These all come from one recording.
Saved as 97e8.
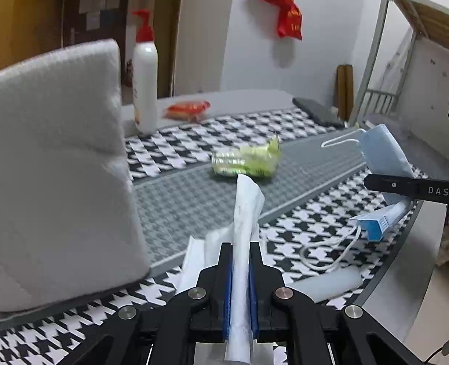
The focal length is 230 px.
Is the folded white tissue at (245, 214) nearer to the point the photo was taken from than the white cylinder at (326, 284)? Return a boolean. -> true
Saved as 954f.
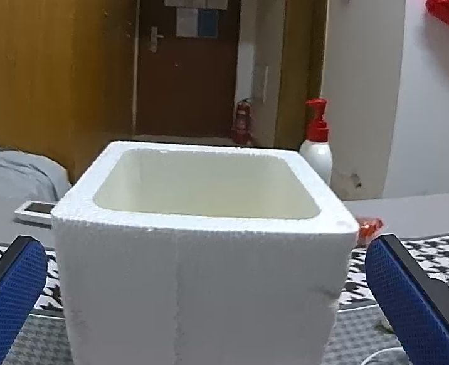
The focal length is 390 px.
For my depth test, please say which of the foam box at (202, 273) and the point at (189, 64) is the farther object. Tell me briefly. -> The farther one is the point at (189, 64).
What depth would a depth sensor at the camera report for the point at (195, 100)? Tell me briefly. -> Its depth is about 394.7 centimetres.
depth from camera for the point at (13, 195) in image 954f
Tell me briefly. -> 111.4 centimetres.
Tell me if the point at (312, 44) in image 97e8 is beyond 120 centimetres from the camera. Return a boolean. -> true
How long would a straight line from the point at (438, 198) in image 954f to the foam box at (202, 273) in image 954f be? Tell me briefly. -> They're about 65.7 centimetres apart.
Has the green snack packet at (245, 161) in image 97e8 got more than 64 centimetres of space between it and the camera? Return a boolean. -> false
